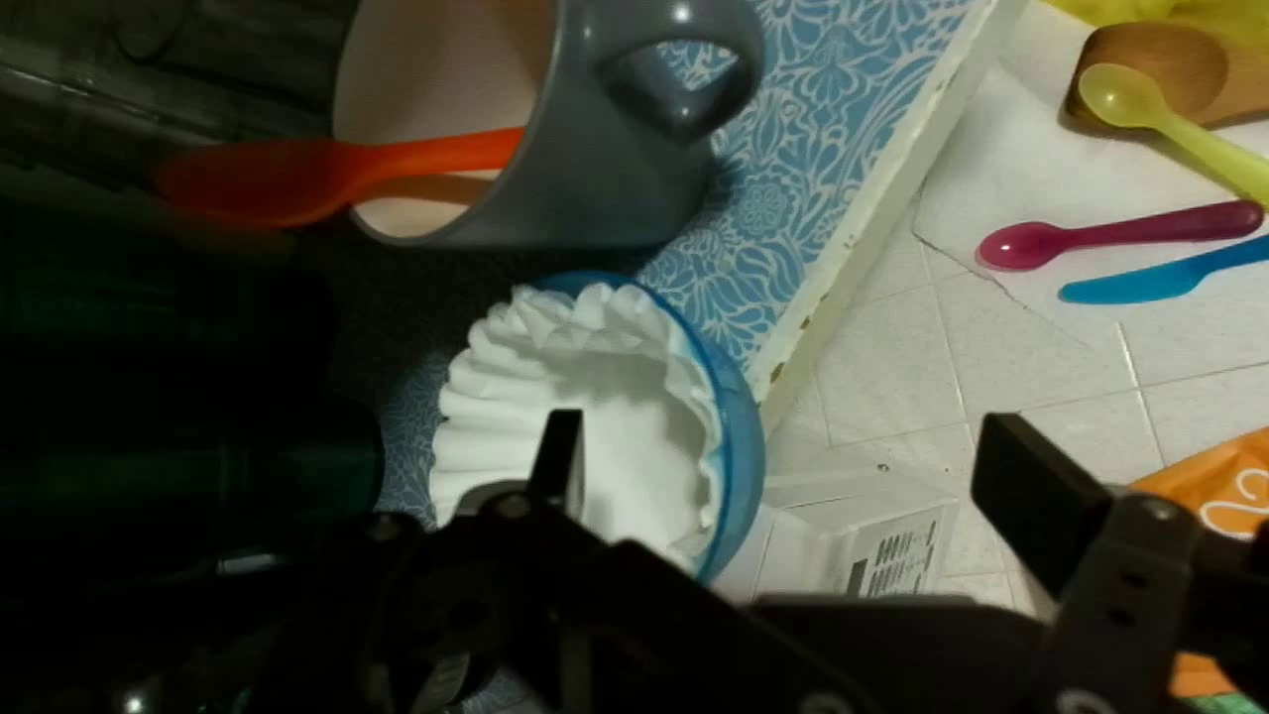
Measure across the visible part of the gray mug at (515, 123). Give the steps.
Actual size ≈ 12.4 cm
Opposite edges: (334, 123), (723, 123)
Apparent size = 723 − 334 = 389 px
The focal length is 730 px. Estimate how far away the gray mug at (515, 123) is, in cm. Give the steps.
Depth = focal length × actual size ÷ apparent size = 730 × 12.4 ÷ 389 = 23.3 cm
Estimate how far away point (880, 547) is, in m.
0.393
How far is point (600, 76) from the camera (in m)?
0.185
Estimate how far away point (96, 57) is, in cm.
28.9
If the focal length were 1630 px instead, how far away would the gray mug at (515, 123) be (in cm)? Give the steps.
Depth = focal length × actual size ÷ apparent size = 1630 × 12.4 ÷ 389 = 52.0 cm
